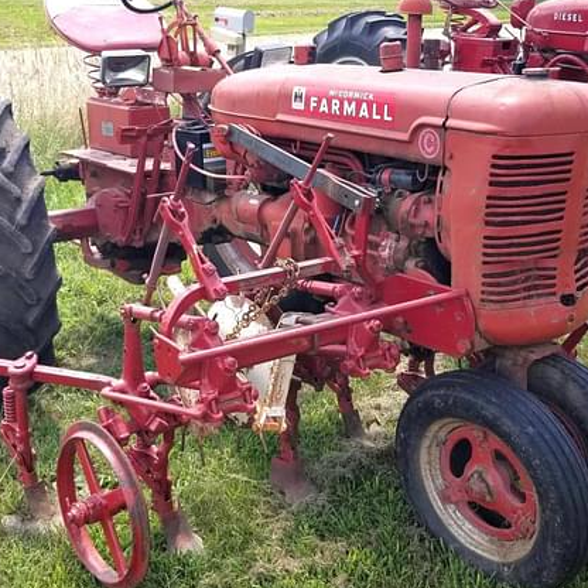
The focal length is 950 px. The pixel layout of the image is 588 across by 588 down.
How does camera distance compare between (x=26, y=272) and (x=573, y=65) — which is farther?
(x=573, y=65)

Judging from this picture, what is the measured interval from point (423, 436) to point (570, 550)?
1.81 feet

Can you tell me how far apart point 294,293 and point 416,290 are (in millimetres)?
758

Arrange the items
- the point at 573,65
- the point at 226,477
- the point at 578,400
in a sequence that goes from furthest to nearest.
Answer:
the point at 573,65
the point at 226,477
the point at 578,400

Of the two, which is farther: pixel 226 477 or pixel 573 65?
pixel 573 65

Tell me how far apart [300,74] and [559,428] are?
61.6 inches

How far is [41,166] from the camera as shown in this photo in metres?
7.19

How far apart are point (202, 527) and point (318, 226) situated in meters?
1.04

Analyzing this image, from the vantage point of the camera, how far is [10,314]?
3.42 meters

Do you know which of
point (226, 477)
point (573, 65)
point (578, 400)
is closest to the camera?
point (578, 400)

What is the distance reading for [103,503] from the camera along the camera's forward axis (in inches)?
108

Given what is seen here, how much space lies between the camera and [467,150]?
2.69 meters

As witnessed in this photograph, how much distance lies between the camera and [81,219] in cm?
435

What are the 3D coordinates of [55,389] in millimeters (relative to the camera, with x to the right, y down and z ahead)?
(-998, 400, 4031)

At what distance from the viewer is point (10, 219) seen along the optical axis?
341 cm

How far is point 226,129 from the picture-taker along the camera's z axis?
350 cm

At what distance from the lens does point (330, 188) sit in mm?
3038

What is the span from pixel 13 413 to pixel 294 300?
114 centimetres

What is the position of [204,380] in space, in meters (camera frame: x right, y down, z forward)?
(-0.25, 0.24, 2.68)

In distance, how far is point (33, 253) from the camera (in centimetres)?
341

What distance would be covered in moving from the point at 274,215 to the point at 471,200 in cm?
96

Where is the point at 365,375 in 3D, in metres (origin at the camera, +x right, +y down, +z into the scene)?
(0.22, 0.25, 2.99)
